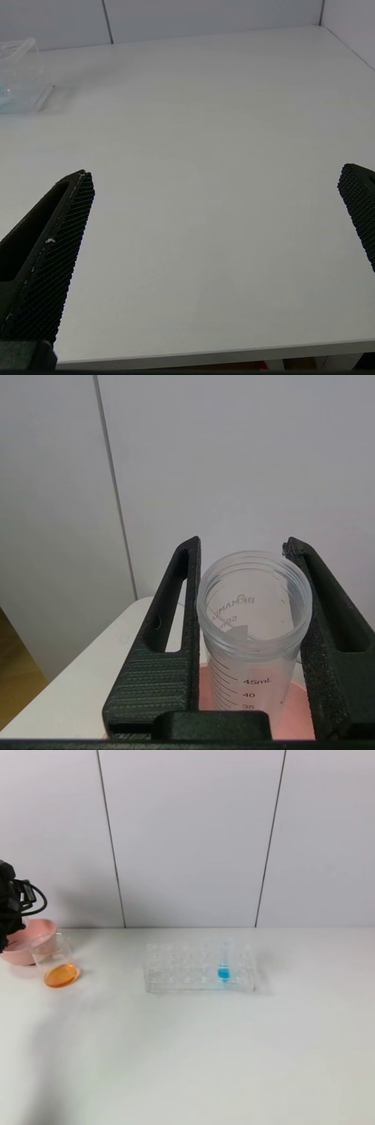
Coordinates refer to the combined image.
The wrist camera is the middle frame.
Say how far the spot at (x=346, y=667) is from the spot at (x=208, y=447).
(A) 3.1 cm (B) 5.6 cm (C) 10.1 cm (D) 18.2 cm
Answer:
(D) 18.2 cm
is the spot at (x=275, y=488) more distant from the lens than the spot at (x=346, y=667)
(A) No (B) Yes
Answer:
(B) Yes
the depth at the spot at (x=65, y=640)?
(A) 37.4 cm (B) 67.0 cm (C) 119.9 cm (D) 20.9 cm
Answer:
(B) 67.0 cm
